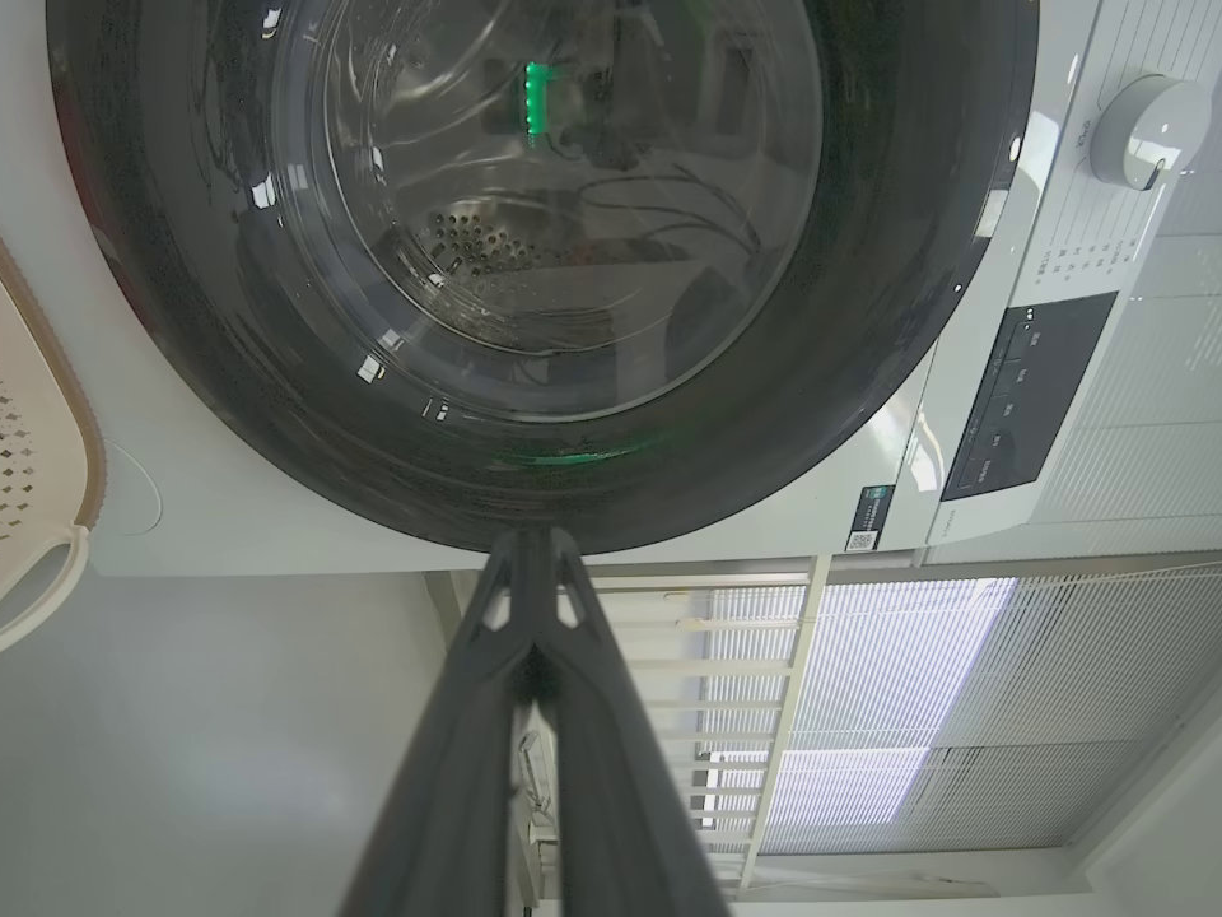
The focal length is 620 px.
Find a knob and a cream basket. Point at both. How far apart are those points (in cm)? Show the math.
Knob: at (1144, 121), depth ≈ 31.1 cm
Cream basket: at (23, 422), depth ≈ 41.3 cm
Gap in the image plane ≈ 69.3 cm
Depth gap = 41.3 - 31.1 = 10.2 cm
Straight-line distance = √(gap in the image plane² + depth gap²) = √(69.3² + 10.2²) = 70.0 cm
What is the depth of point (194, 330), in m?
0.36
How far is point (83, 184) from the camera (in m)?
0.32
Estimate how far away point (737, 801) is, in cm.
200.9
